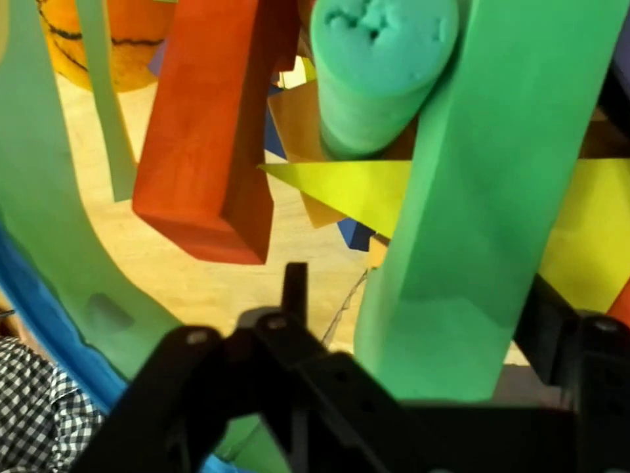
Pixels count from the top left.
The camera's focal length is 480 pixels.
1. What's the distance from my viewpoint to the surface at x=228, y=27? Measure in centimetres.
20.0 centimetres
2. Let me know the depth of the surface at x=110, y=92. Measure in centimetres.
20.2 centimetres
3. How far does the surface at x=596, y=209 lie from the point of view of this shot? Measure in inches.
6.7 inches
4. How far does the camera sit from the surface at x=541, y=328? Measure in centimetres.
13.9 centimetres
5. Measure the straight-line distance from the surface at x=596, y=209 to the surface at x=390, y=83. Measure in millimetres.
97 millimetres
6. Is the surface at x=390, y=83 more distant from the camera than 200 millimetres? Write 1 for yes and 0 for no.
0
